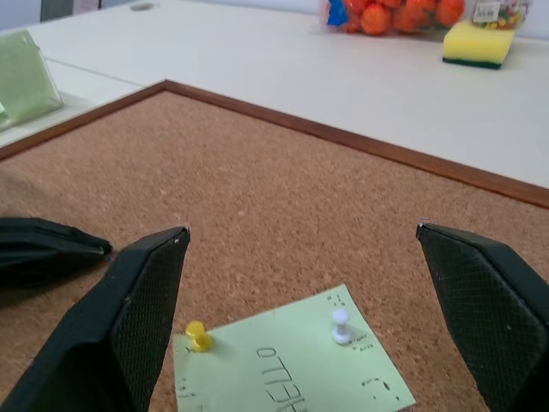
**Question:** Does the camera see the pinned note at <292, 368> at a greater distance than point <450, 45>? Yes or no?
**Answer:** no

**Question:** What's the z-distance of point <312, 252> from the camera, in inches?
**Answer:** 6.5 inches

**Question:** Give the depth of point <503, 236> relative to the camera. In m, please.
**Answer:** 0.170 meters

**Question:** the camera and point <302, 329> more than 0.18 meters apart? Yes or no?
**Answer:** no

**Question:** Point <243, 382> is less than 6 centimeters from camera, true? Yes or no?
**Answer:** no

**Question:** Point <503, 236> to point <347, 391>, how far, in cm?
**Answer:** 11.7 centimeters

